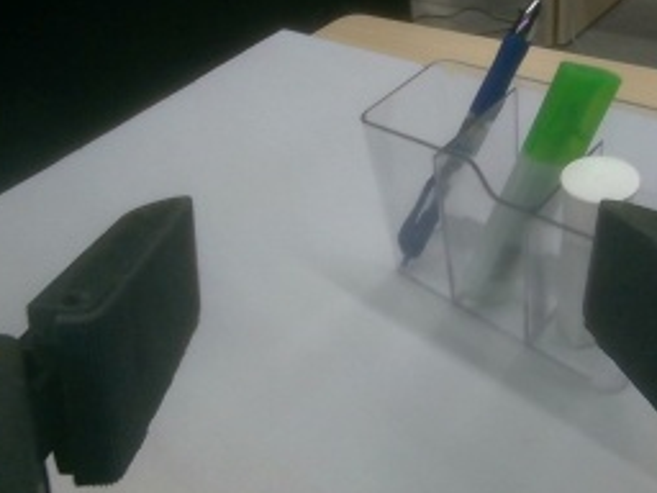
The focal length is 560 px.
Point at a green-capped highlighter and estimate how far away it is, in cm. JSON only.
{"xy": [583, 83], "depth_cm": 21.1}
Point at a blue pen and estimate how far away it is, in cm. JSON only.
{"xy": [422, 219], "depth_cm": 26.1}
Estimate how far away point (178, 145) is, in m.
0.466
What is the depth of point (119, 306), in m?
0.066
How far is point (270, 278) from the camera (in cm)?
32.8
